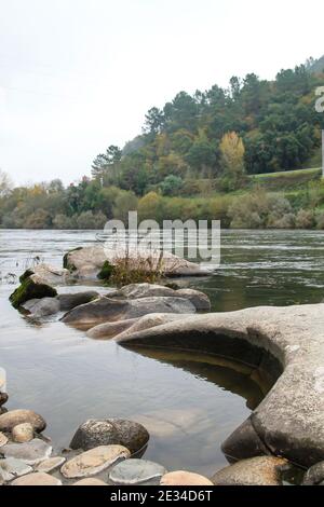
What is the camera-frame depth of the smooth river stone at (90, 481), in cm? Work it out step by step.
Opposite edges: (73, 483), (108, 483)
Physical size across the line of sight ≈ 24.8 cm
Apparent size = 108 - 73 = 35 px
Focal length ≈ 520 px
Depth = focal length × physical size / apparent size = 520 × 24.8 / 35 = 368.5 cm
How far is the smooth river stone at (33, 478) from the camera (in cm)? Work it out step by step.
Opposite edges: (11, 482), (62, 482)
Physical size across the line of sight ≈ 36.9 cm
Apparent size = 62 - 11 = 51 px
Depth = focal length × physical size / apparent size = 520 × 36.9 / 51 = 376.2 cm
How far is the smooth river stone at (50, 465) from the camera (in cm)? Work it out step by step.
Opposite edges: (36, 471), (65, 457)
Physical size across the line of sight ≈ 25.4 cm
Apparent size = √((65 - 36)² + (471 - 457)²) = 32 px
Depth = focal length × physical size / apparent size = 520 × 25.4 / 32 = 412.8 cm
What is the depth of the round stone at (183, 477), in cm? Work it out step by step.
Opposite edges: (159, 482), (212, 482)
Physical size across the line of sight ≈ 37.4 cm
Apparent size = 212 - 159 = 53 px
Depth = focal length × physical size / apparent size = 520 × 37.4 / 53 = 366.9 cm
